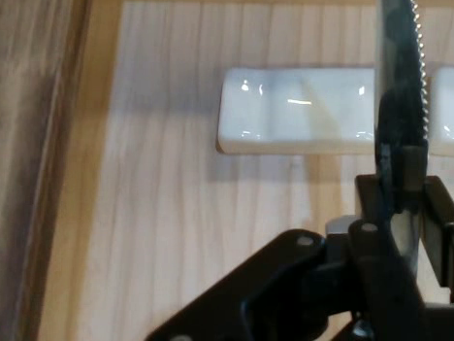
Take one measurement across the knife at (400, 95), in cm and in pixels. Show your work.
Physical size ≈ 1.5 cm
Endpoints: (375, 95), (426, 95)
Size in pixels = 426 - 375 = 51 px
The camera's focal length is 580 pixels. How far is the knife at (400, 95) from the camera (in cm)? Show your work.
Distance = focal length * physical size / size in pixels = 580 * 1.5 / 51 = 17.1 cm
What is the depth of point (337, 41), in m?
0.336
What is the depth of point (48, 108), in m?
0.212
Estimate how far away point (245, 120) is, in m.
0.303
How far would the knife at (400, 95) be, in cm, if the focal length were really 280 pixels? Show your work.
Distance = focal length * physical size / size in pixels = 280 * 1.5 / 51 = 8.2 cm
